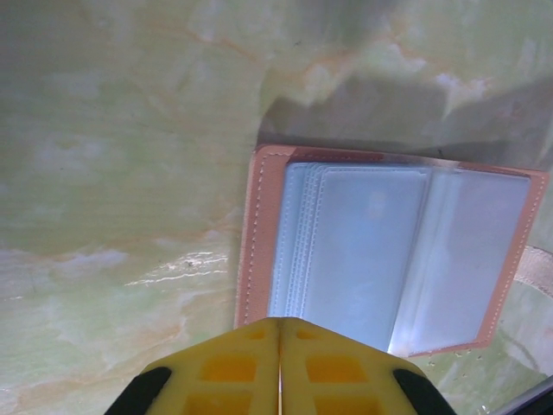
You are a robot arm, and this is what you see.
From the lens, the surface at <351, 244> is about 13.0 centimeters away.
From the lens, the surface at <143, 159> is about 9.7 centimeters away.
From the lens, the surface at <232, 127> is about 10.7 centimeters away.
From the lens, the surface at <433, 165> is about 14.7 centimeters away.
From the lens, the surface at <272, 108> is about 11.1 centimeters away.
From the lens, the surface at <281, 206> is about 11.6 centimeters away.
